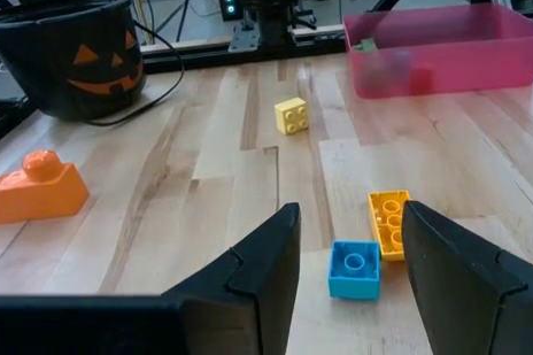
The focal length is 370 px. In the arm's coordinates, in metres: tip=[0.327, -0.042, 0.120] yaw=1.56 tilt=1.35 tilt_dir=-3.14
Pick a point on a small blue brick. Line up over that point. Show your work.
Small blue brick: at (354, 275)
Spot straight below the gripper: below the image
Offset right in the image ~ 0.002 m
Offset up in the image ~ 0.072 m
Image right, in the arm's axes = (cos(yaw), sin(yaw)) = (cos(1.56), sin(1.56)) = (0.011, 1.000)
Image up, in the arm's axes = (-sin(yaw), cos(yaw)) = (-1.000, 0.011)
Move = offset right * image right + offset up * image up = 0.002 * (0.011, 1.000) + 0.072 * (-1.000, 0.011) = (-0.072, 0.003) m
New position = tip + move = (0.327, -0.042) + (-0.072, 0.003) = (0.255, -0.039) m
Length of the move = sqrt((-0.072)**2 + 0.003**2) = 0.072 m
Lined up to begin with (within 0.02 m)? 0.072 >= 0.02, so no
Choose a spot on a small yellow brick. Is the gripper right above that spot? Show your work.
Small yellow brick: at (292, 120)
Spot straight below the gripper: below the image
Offset right in the image ~ -0.051 m
Offset up in the image ~ 0.296 m
Image right, in the arm's axes = (cos(yaw), sin(yaw)) = (cos(1.56), sin(1.56)) = (0.011, 1.000)
Image up, in the arm's axes = (-sin(yaw), cos(yaw)) = (-1.000, 0.011)
Move = offset right * image right + offset up * image up = -0.051 * (0.011, 1.000) + 0.296 * (-1.000, 0.011) = (-0.297, -0.048) m
New position = tip + move = (0.327, -0.042) + (-0.297, -0.048) = (0.030, -0.090) m
Length of the move = sqrt((-0.297)**2 + (-0.048)**2) = 0.301 m
Lined up (within 0.02 m)? 0.301 >= 0.02, so no
